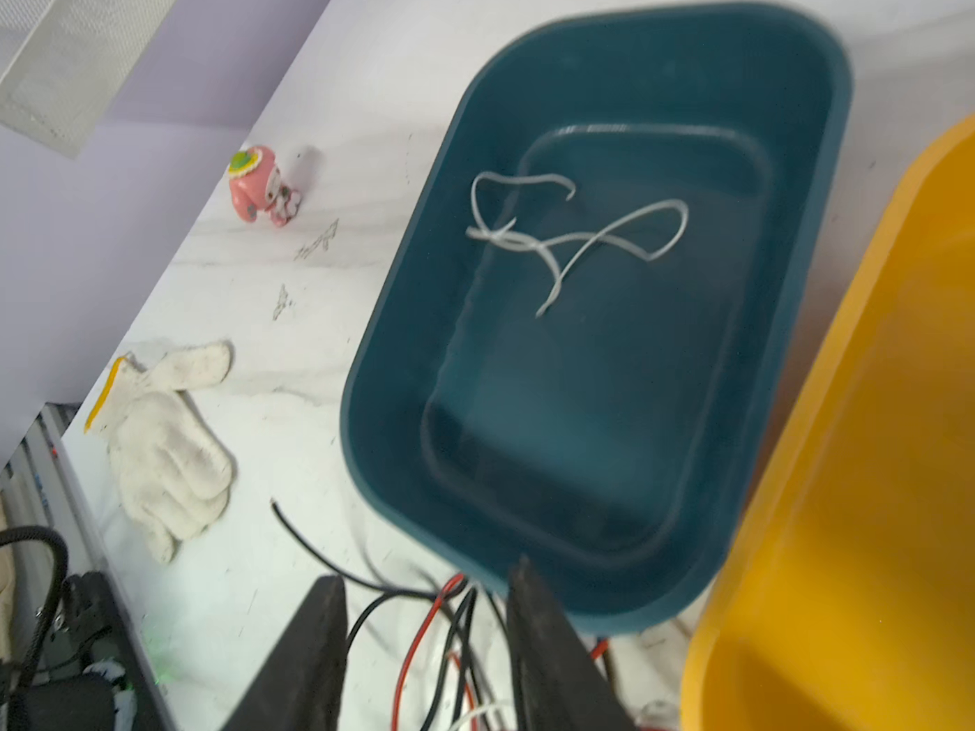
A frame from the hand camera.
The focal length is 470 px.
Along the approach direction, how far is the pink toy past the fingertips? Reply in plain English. To be level with the pink toy, the gripper must still advance 30.8 cm.
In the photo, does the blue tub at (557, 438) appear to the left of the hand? No.
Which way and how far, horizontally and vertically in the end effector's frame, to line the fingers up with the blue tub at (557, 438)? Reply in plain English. The sideways and vertical offset from the gripper's axis to the blue tub at (557, 438) is 7.1 cm right and 6.5 cm down.
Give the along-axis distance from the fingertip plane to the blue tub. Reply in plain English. The axial distance from the jaws to the blue tub is 12.5 cm.
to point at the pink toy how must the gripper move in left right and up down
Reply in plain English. Aiming the tool tip at the pink toy without moving forward requires 12.1 cm left and 1.0 cm up.
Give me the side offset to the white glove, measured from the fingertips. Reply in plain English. The lateral offset of the white glove from the gripper fingertips is 18.5 cm left.
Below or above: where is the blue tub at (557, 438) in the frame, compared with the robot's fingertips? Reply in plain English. The blue tub at (557, 438) appears above the robot's fingertips in the frame.
